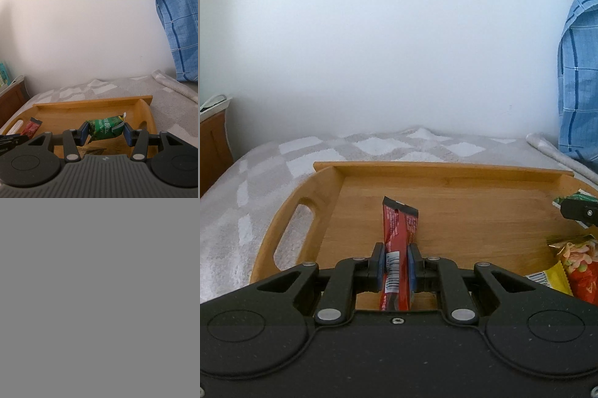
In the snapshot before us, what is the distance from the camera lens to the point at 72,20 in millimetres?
401

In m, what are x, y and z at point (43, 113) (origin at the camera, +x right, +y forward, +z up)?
(-0.175, 0.321, -0.045)

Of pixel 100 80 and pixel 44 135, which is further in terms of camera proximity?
pixel 100 80

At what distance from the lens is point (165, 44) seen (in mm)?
356

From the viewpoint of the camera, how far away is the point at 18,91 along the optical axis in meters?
0.561

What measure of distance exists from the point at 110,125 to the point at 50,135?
6.8cm

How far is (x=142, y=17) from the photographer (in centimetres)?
32.5

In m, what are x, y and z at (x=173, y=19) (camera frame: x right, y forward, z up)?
(0.245, 0.245, 0.268)

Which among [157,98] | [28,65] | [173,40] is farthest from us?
[28,65]

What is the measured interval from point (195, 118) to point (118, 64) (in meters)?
0.375

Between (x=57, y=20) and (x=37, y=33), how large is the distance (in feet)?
0.472

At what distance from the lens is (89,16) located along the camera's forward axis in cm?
37.8

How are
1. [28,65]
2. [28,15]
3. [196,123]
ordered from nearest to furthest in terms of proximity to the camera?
[196,123] < [28,15] < [28,65]

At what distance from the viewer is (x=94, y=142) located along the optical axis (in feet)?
0.583

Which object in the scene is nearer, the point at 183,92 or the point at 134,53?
the point at 183,92

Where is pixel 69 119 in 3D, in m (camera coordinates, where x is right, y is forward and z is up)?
(-0.071, 0.264, -0.048)

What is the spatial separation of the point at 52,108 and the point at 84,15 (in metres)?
0.388

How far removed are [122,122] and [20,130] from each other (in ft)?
0.979

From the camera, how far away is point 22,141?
172 mm

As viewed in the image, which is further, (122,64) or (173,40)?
(122,64)

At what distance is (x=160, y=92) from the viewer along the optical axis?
28.4 cm

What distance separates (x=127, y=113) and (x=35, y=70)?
1.961 ft

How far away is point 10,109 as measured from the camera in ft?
1.647
